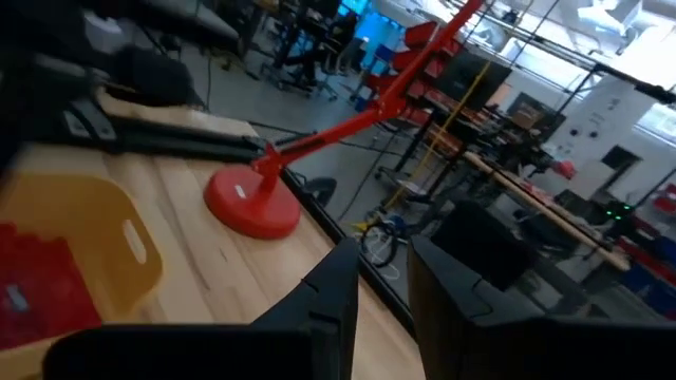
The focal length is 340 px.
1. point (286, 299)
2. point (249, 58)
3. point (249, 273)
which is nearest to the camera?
point (286, 299)

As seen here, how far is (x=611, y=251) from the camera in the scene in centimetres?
220.9

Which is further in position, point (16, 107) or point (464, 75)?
point (464, 75)

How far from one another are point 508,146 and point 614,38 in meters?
2.644

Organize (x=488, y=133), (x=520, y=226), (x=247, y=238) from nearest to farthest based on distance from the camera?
(x=247, y=238), (x=520, y=226), (x=488, y=133)

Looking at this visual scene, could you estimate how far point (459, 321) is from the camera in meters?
0.063

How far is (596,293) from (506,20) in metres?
3.729

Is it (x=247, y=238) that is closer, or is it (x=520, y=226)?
(x=247, y=238)

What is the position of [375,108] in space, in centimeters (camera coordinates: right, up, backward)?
(5.3, 13.5, -55.0)

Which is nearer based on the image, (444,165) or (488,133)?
(488,133)

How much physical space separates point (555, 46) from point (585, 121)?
41.34 inches

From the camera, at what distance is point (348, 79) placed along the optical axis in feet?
15.451

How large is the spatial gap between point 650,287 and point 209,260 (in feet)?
16.232

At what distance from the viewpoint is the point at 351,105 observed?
4.880 metres

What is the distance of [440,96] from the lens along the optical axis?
10.700 feet

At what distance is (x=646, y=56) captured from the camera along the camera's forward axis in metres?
3.977

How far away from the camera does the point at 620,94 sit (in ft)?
13.910

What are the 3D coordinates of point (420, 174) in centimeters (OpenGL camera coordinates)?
(86.1, 19.7, -376.5)

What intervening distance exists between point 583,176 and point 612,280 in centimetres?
68.8

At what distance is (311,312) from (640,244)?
319.3cm

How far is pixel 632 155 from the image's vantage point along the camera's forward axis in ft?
13.678

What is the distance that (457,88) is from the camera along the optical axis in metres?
2.998

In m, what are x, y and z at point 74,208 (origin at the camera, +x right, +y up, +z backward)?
(-0.242, -0.014, -0.308)
